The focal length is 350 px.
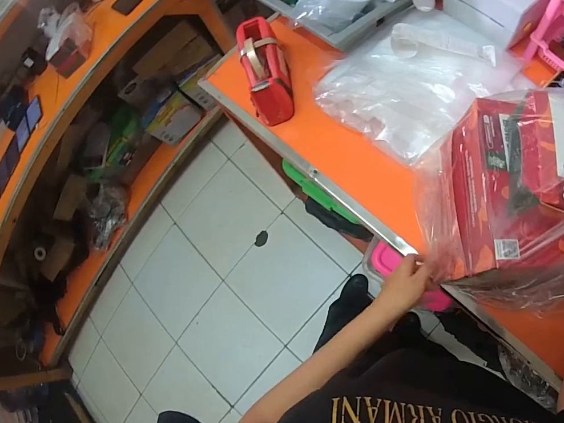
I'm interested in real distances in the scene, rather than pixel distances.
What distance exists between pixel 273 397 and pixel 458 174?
0.332 m

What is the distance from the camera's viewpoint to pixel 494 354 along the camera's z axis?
40.83 inches

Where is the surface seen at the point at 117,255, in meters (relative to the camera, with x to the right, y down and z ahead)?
(-0.898, 0.196, 1.713)

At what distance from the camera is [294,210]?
1.551 m

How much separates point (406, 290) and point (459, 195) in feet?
0.475

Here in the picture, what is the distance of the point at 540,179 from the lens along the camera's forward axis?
21.0 centimetres

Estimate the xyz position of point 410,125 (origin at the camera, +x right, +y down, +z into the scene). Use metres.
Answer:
(0.203, -0.146, 0.538)

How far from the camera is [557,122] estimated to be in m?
0.217

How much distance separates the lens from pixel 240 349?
1445 mm

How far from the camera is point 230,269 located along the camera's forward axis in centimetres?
156.7

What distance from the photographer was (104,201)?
1519mm

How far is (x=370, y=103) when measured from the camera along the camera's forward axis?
1.759 feet

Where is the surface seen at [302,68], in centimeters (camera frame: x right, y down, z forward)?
(2.4, -27.9, 64.8)

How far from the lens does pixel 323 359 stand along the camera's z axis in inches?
15.04
